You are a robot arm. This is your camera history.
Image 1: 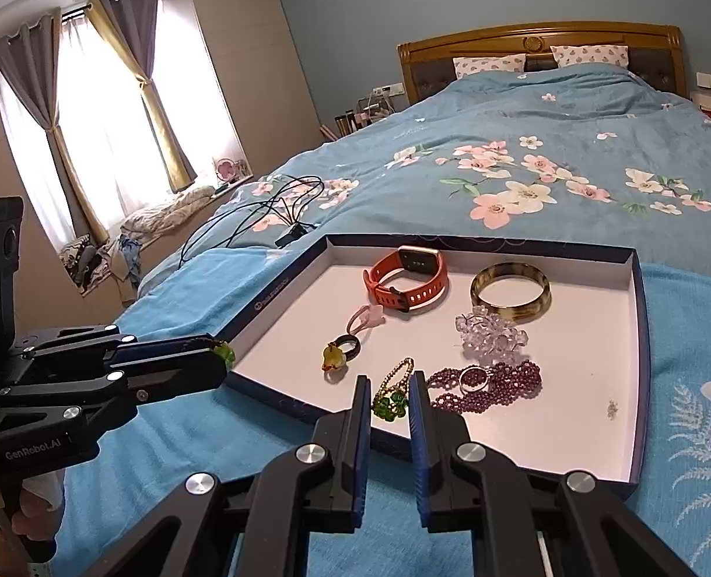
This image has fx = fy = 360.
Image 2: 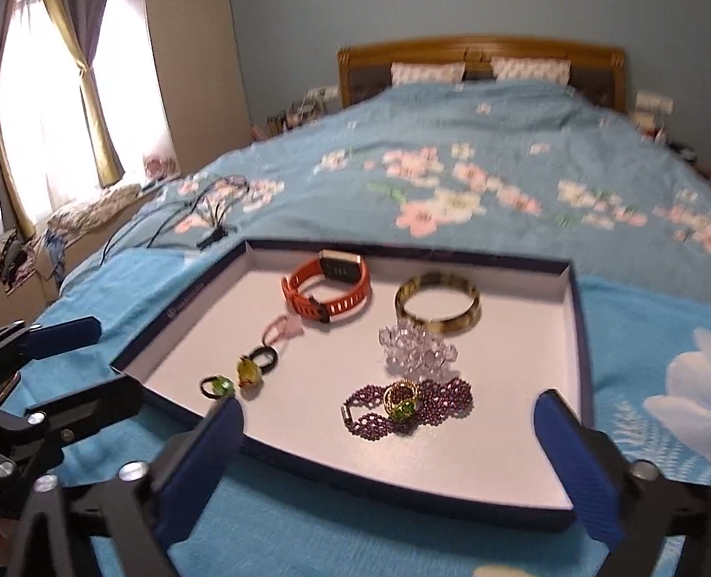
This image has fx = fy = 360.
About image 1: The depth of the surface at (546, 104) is 114 cm.
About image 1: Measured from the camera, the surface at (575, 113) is 102 cm away.
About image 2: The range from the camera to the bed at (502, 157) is 80 cm.
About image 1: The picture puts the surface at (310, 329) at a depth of 30 cm.
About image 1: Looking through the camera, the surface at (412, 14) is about 185 cm away.
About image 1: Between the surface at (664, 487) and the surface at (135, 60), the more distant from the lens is the surface at (135, 60).
